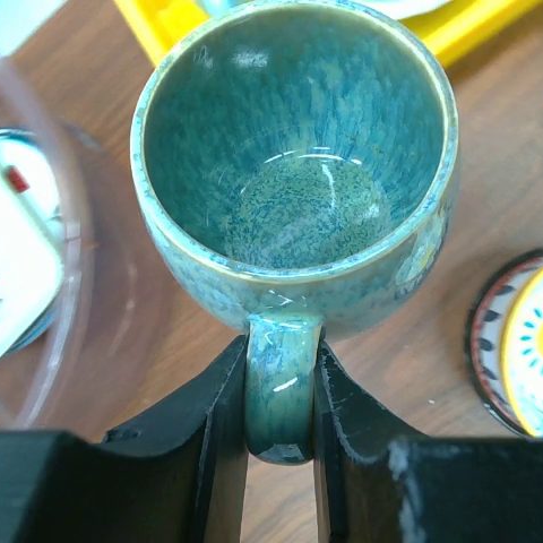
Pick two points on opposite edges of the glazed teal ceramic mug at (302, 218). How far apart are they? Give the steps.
Physical span ≈ 8.5 cm
Edge pixels: (176, 277), (456, 148)
Span in the image = √((456 - 176)² + (277 - 148)²) = 308 px
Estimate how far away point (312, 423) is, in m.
0.116
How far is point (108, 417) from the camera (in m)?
0.414
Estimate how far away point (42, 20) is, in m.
0.473
